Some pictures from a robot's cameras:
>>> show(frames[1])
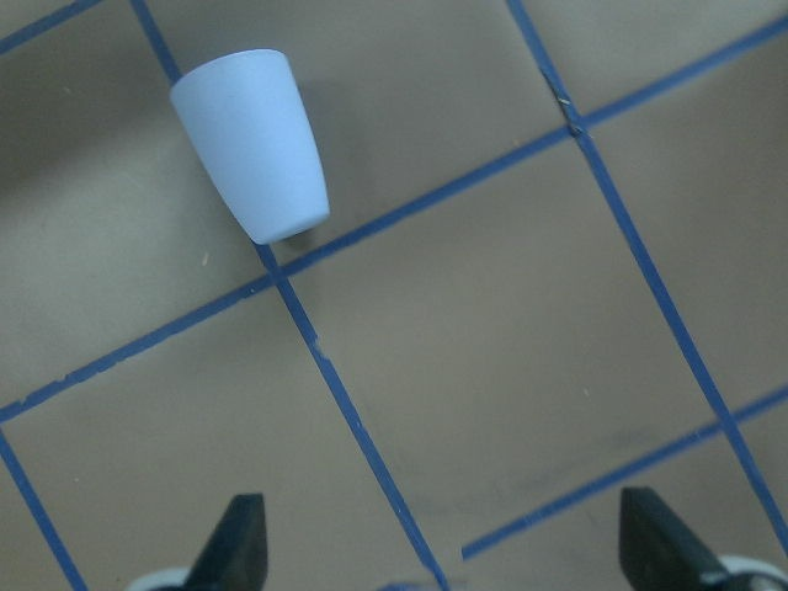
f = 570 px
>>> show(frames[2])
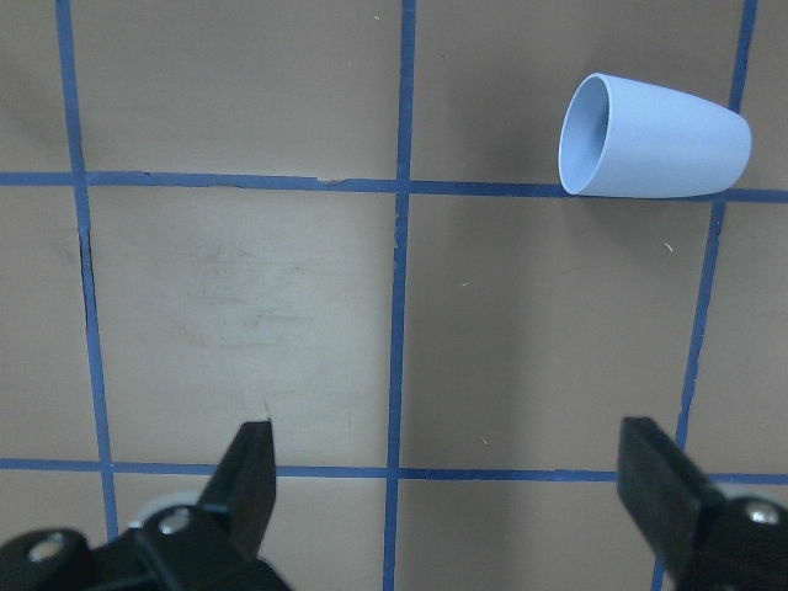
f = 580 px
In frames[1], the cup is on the left.
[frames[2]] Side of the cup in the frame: right.
